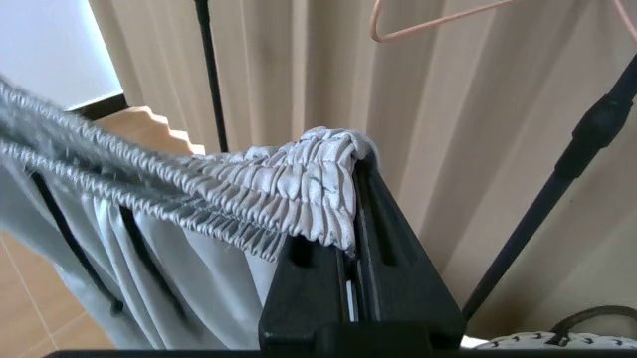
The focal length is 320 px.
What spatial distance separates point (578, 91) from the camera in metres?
0.482

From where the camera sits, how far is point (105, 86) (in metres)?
1.783

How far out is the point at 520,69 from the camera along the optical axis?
521 millimetres

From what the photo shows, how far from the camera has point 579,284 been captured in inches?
24.82

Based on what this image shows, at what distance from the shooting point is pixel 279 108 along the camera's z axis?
0.850 metres

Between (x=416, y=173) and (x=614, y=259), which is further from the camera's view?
(x=416, y=173)

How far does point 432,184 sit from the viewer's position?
0.761 metres

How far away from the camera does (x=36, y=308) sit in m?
1.032

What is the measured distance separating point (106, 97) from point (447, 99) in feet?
6.098

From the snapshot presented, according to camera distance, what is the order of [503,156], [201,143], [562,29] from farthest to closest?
[201,143]
[503,156]
[562,29]

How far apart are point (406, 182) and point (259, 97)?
0.504 metres

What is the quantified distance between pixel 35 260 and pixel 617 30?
167.8 cm

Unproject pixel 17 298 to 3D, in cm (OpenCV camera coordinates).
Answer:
(-99.4, 39.8, 105.6)

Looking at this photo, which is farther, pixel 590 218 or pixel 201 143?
pixel 201 143

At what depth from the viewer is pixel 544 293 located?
2.274 feet

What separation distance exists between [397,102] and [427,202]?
27.8cm

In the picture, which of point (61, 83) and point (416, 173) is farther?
point (61, 83)

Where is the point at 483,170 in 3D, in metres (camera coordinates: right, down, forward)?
(0.334, -0.016, 0.652)

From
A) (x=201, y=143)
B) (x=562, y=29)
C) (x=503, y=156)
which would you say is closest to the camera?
(x=562, y=29)

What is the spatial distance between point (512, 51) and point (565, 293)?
1.653 ft

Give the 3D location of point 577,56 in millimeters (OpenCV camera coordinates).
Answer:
(374, -177, 463)

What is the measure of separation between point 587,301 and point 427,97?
51.6 cm

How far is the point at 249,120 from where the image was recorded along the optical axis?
108.4 cm
